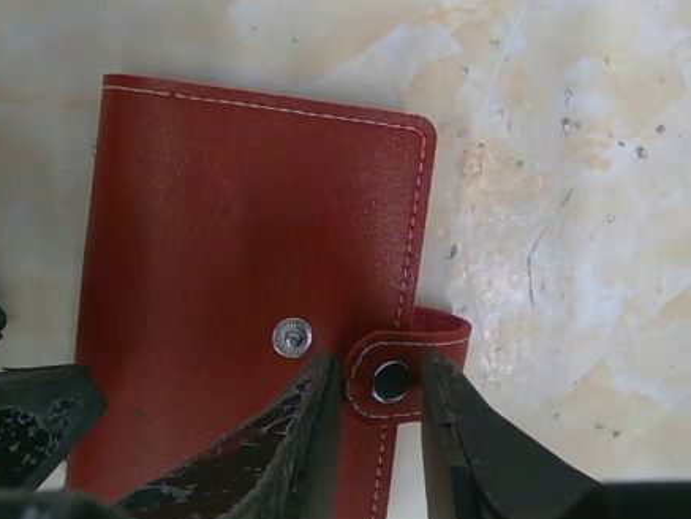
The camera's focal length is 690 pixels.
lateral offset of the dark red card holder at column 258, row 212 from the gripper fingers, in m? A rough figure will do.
left 0.03 m
